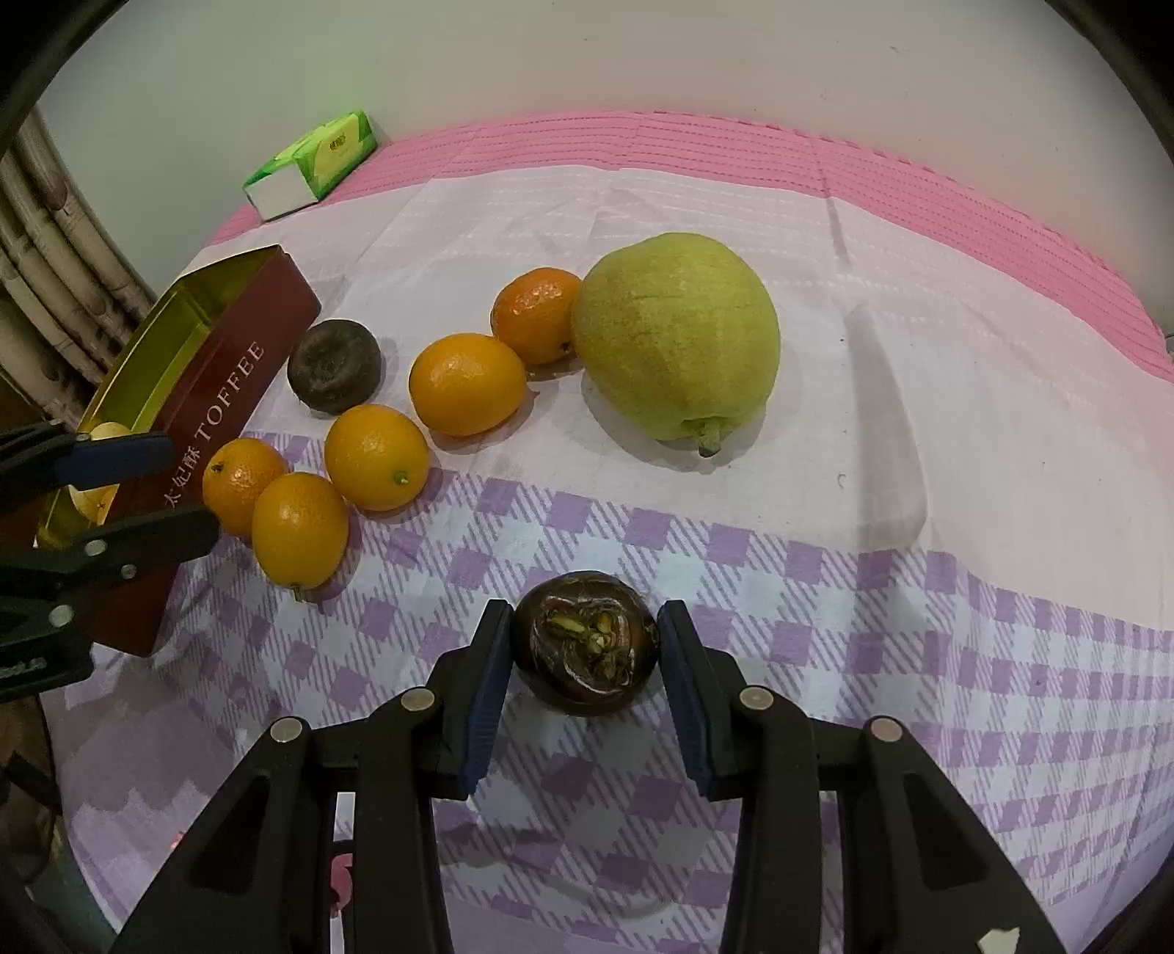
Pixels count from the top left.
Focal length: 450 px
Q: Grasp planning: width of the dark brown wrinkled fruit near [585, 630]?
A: Close to 0.036 m.
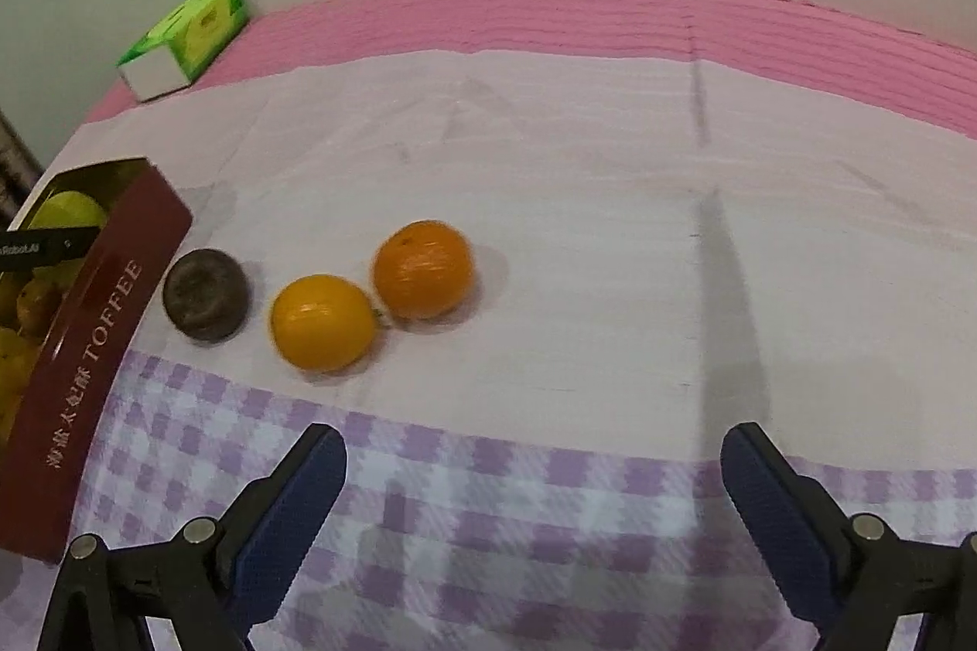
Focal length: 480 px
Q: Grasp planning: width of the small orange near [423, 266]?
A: Close to 0.038 m.
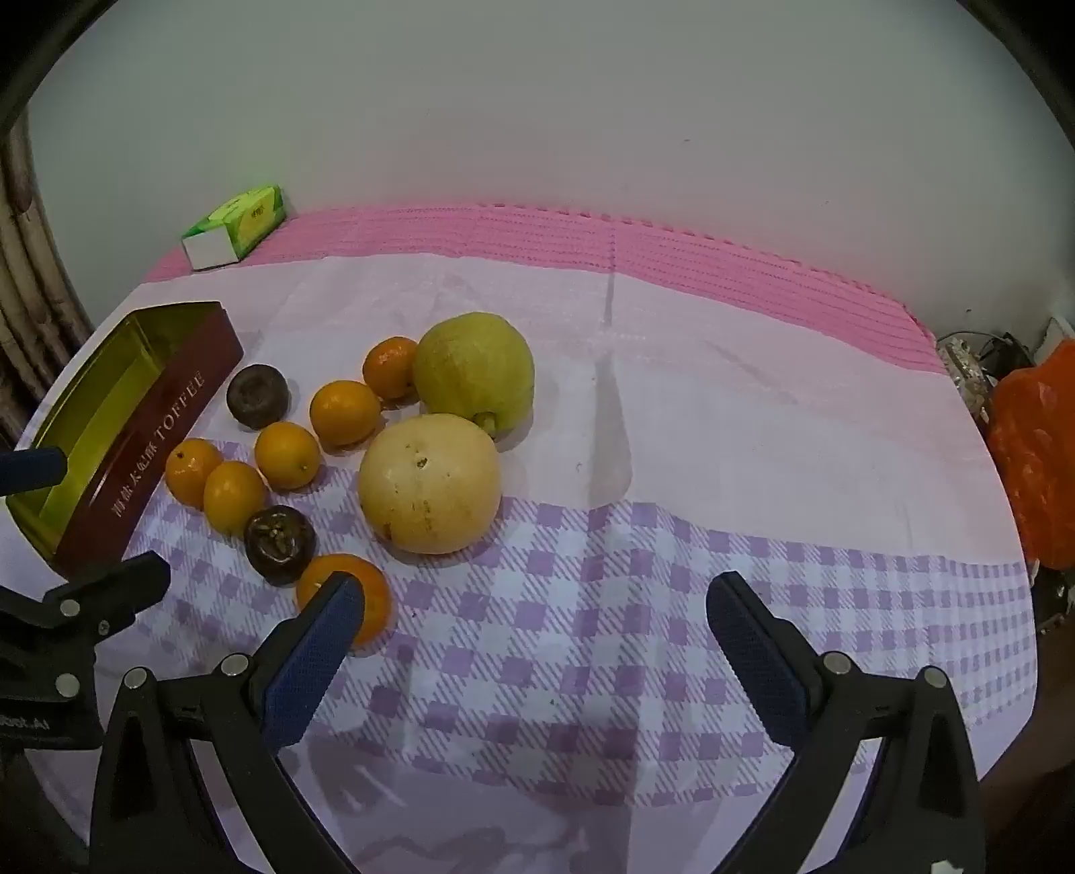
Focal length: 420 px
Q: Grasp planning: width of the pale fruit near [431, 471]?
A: Close to 0.062 m.
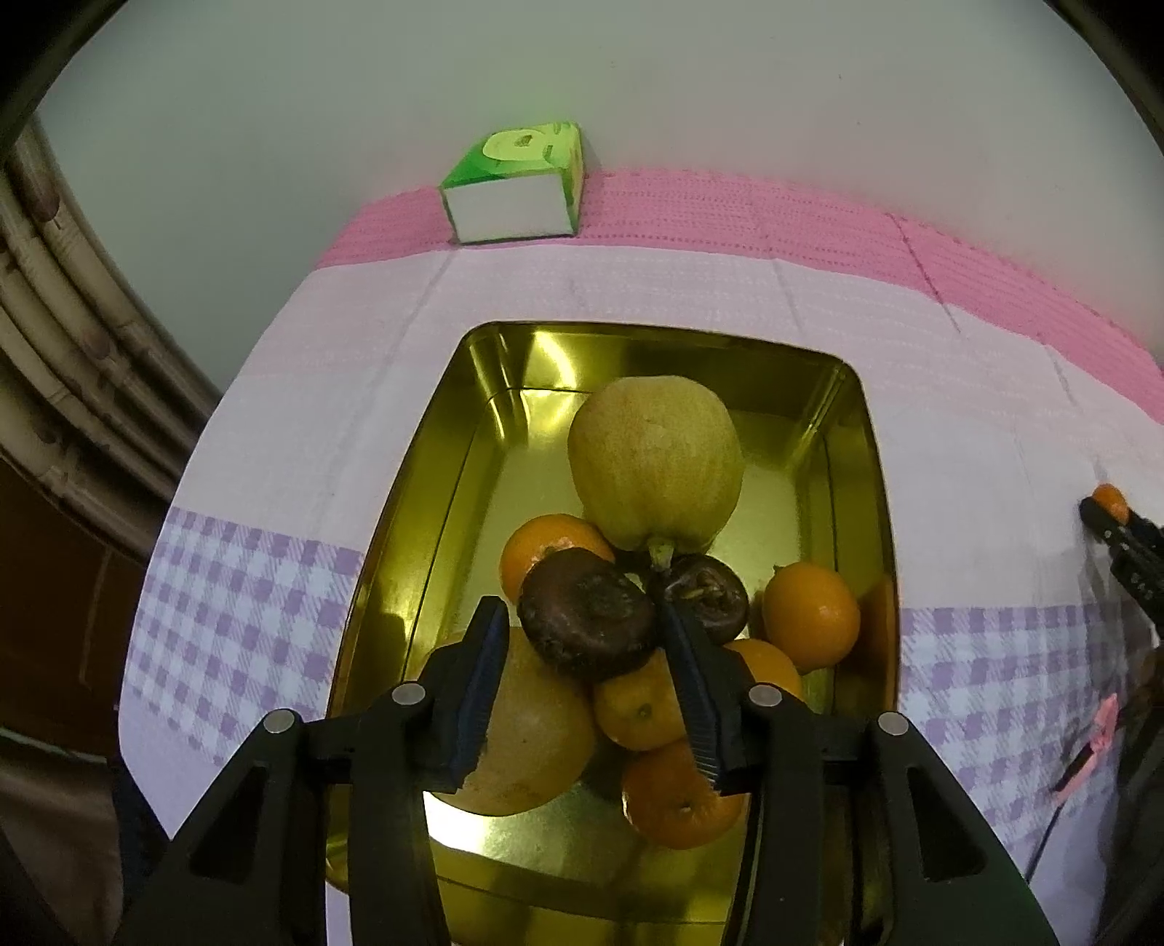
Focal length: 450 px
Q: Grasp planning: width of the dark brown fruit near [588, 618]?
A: Close to 0.038 m.
